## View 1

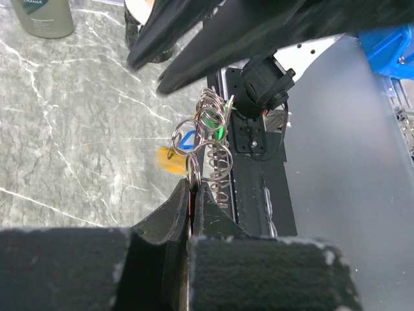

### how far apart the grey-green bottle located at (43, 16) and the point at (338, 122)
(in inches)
25.2 inches

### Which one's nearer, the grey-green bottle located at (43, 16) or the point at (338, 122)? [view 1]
the grey-green bottle located at (43, 16)

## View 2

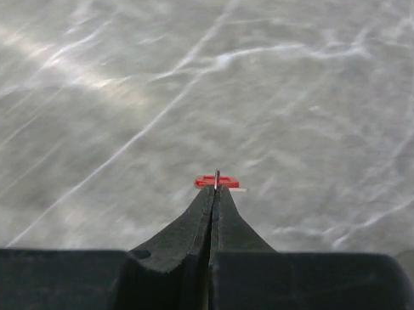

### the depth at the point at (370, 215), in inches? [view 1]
21.3 inches

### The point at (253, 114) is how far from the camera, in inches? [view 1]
19.7 inches

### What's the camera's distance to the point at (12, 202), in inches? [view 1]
14.3 inches

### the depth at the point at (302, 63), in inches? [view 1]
15.0 inches

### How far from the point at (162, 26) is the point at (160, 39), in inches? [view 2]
0.5 inches

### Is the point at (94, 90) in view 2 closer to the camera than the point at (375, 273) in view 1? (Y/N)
Y

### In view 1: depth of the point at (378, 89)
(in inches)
27.6 inches

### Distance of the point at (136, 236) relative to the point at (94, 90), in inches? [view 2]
5.7 inches

